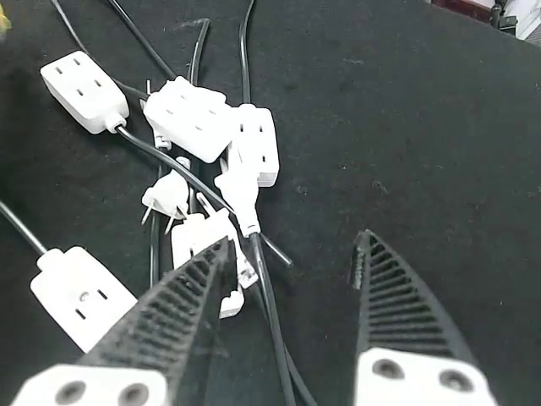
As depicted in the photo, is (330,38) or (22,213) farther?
(330,38)

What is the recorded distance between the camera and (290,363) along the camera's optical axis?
0.195 m

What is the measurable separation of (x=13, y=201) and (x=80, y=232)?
0.132 feet

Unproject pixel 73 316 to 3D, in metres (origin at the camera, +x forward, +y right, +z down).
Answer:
(0.175, -0.087, 0.054)

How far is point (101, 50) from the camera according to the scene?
0.263 metres

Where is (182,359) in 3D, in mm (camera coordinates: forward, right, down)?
(85, -18, 35)

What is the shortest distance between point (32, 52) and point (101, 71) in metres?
0.060

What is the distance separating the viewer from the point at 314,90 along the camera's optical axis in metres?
0.281

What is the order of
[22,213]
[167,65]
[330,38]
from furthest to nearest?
1. [330,38]
2. [167,65]
3. [22,213]

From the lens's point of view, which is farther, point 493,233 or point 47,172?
point 493,233

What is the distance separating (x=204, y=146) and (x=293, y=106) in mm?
81

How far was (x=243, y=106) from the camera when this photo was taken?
0.241 m

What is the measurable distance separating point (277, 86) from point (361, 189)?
0.314 feet

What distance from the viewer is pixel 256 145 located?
0.749 feet

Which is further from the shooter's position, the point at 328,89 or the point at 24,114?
the point at 328,89

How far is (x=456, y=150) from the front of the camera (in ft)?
0.907

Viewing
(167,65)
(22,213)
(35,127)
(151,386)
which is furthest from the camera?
(167,65)

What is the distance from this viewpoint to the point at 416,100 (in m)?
0.292

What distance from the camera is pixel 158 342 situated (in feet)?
0.292

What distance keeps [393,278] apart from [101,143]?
0.625ft

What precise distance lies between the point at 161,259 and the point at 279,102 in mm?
134

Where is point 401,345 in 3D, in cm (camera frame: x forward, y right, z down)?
(8.8, 3.1, 3.4)

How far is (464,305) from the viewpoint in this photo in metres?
0.225
